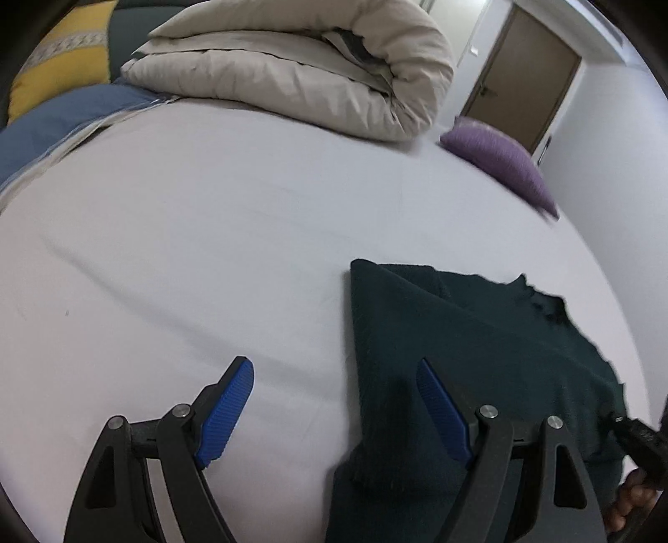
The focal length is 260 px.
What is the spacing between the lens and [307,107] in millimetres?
382

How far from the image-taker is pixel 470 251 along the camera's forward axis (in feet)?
0.917

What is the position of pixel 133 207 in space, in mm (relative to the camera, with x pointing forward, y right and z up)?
(182, -194, 77)

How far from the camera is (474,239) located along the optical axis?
0.993 ft

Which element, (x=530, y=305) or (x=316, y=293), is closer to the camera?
(x=316, y=293)

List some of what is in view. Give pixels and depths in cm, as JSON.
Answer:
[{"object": "rolled beige duvet", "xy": [301, 71], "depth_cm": 35.3}, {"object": "white bed sheet", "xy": [209, 234], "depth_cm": 18.7}, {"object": "purple cushion", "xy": [501, 159], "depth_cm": 52.9}, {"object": "dark green sweater", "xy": [480, 334], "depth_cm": 16.8}]

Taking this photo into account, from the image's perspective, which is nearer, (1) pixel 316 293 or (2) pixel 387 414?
(2) pixel 387 414

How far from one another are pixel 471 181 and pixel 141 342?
23.84 inches

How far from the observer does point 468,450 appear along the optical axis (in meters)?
0.057

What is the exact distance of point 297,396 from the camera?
0.133 metres

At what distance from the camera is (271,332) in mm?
152

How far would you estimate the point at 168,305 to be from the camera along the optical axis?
141 mm

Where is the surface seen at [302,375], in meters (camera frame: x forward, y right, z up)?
(0.141, -0.019, -0.051)

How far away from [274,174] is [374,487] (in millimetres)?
295

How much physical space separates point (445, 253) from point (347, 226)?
0.112 metres

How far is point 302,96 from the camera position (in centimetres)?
36.9

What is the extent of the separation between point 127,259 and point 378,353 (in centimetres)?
19.8

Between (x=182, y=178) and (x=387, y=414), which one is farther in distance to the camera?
(x=182, y=178)
